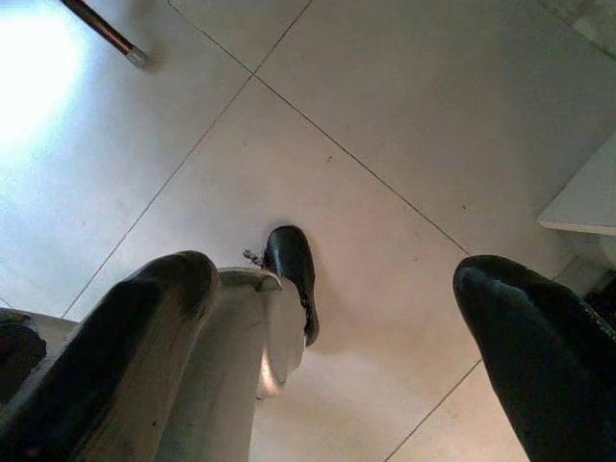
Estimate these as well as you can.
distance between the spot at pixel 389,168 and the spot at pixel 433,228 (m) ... 0.12
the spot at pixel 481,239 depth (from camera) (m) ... 0.64
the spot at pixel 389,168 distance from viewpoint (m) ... 0.62
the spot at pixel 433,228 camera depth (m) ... 0.63
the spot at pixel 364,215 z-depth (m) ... 0.63
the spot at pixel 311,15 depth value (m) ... 0.61
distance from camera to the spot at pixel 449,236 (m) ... 0.63
